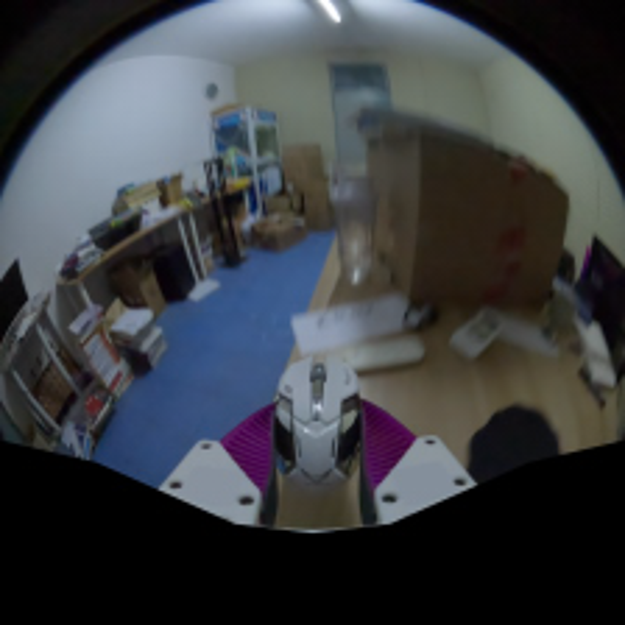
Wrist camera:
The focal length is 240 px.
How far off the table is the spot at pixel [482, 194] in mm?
228 millimeters
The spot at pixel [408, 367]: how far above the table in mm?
0 millimeters
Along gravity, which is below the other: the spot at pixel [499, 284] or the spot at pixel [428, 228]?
The spot at pixel [499, 284]
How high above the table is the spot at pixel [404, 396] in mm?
0 millimeters
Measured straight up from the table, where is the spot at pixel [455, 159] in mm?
276 millimeters
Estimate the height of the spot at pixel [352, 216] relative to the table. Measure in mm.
147 millimeters
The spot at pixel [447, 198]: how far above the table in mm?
209 millimeters
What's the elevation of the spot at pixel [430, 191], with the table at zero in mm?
217 millimeters
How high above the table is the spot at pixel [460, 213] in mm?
187 millimeters
